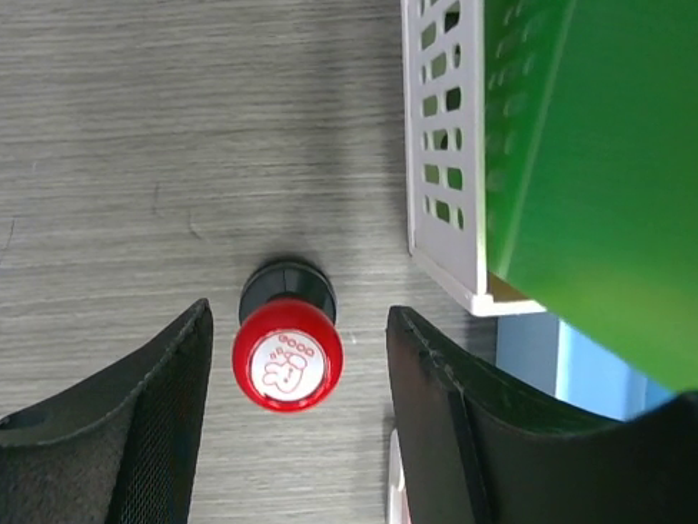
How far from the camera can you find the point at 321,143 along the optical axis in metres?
0.23

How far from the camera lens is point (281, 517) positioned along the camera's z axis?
0.877 feet

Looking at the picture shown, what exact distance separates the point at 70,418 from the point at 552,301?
114 millimetres

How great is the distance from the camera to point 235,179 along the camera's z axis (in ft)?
0.77

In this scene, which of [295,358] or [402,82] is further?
[402,82]

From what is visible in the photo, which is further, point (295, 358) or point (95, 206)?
point (95, 206)

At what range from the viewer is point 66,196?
22.8 cm

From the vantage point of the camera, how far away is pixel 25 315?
0.24 meters

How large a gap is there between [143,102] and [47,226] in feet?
0.22

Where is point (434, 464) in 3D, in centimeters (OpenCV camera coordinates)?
(1.4, 3.5, 9.8)

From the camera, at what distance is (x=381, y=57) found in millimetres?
230

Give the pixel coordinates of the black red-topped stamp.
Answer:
(285, 352)

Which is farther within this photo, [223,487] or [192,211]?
[223,487]

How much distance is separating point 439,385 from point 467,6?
4.27 inches

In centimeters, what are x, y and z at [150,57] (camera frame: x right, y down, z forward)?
(-8.1, -8.3, 22.1)

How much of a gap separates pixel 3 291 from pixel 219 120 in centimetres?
11.9

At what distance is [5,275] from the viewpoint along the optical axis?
0.23 meters

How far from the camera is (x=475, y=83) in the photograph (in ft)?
0.49

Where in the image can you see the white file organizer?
(445,112)
